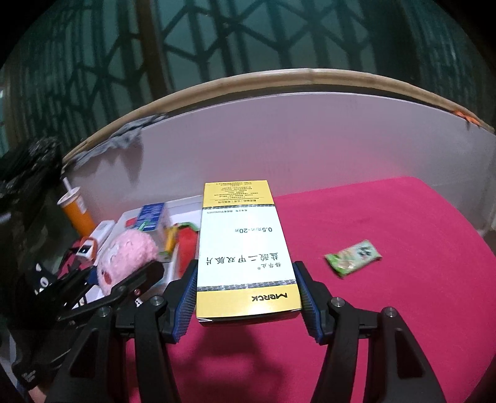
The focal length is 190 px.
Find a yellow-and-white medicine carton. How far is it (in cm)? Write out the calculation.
Location: (243, 248)
Edges: (198, 252), (286, 244)
Span in pixels = √((286 - 198)² + (252 - 244)²) = 88 px
True span ≈ 5.2 cm
Distance from the camera = focal length · true span / span in pixels = 190 · 5.2 / 88 = 11.2 cm
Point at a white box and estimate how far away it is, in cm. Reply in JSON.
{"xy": [183, 206], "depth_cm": 47.7}
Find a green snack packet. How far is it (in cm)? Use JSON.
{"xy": [353, 257], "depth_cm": 26.4}
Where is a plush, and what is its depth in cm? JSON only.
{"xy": [127, 257], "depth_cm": 12.6}
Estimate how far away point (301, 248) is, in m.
0.324
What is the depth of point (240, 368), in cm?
17.7
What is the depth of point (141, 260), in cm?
13.0
